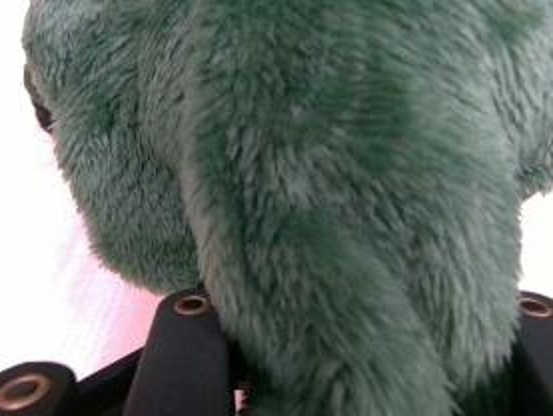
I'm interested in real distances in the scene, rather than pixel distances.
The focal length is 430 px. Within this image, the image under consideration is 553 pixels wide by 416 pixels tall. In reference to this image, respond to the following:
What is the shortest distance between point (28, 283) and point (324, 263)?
0.13 m

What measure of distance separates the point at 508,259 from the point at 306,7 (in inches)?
1.98

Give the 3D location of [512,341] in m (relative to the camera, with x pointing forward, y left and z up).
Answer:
(0.065, -0.036, -0.021)

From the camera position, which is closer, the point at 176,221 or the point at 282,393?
the point at 282,393

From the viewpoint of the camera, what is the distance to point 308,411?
60 millimetres

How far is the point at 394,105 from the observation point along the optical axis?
0.06 meters

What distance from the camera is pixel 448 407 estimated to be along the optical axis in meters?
0.06

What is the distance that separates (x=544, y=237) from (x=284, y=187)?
0.491 feet

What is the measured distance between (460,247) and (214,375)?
0.04m

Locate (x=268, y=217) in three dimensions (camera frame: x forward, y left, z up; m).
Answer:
(0.068, 0.001, -0.001)

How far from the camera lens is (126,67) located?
0.272 ft

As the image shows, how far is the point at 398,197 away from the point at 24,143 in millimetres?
152

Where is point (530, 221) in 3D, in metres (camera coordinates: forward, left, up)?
(0.171, -0.104, -0.005)

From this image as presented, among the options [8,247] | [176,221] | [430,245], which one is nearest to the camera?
[430,245]

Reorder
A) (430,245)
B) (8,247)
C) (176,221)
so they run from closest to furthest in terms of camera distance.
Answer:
(430,245), (176,221), (8,247)

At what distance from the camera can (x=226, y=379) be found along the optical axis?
6.0 cm

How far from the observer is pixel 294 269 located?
0.213ft

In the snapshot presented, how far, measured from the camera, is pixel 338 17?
6.6 cm

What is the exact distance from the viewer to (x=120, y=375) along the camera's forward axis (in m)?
0.07

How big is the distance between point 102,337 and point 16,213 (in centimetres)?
5.4

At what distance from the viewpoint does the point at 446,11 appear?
0.212 ft

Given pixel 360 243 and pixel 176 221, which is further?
pixel 176 221

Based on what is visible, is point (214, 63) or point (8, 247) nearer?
point (214, 63)
